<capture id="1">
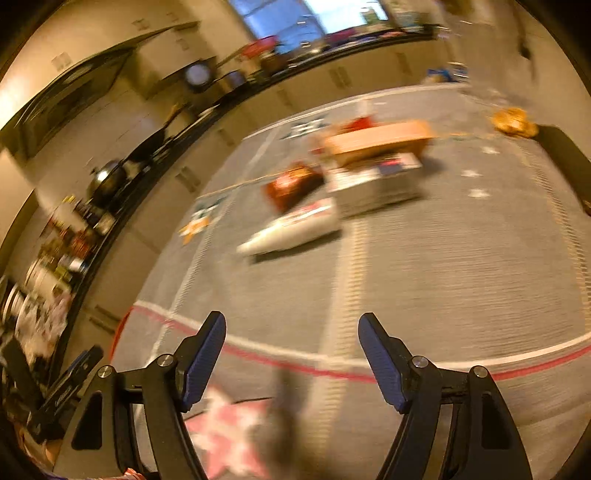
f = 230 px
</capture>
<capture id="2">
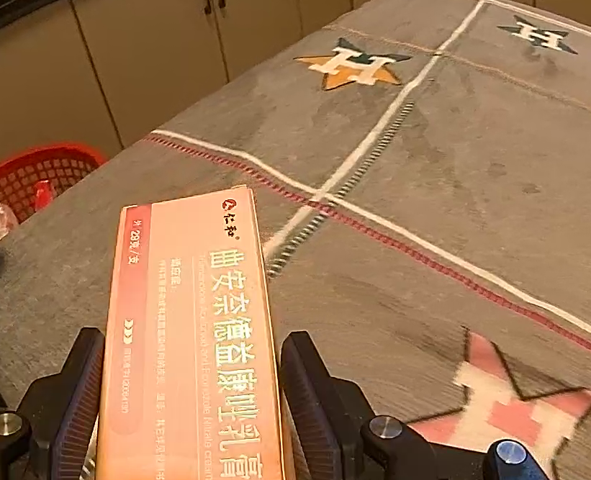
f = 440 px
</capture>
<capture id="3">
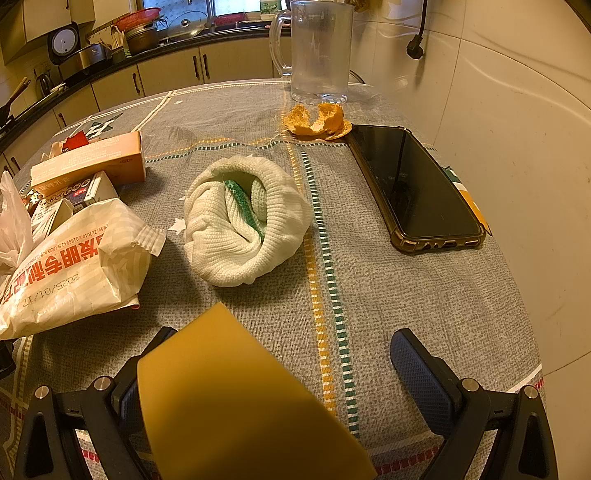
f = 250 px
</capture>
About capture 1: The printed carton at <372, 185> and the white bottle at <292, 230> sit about 8.0 cm from each other.
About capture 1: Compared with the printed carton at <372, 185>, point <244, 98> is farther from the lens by 111.2 cm.
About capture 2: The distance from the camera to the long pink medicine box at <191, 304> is 11.8 cm.
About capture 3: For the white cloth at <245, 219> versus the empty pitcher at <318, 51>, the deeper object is the empty pitcher.
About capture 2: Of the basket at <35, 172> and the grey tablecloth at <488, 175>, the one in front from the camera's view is the grey tablecloth.
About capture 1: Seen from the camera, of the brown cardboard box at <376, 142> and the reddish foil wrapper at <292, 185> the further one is the reddish foil wrapper.
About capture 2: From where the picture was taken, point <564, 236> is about 22.2 cm away.
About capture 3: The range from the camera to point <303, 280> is 13.3 cm.
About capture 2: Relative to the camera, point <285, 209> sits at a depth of 24.2 cm.
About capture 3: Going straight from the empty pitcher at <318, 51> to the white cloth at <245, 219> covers 27.9 cm.
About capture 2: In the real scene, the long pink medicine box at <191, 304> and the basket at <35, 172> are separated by 42.7 cm, point to point.
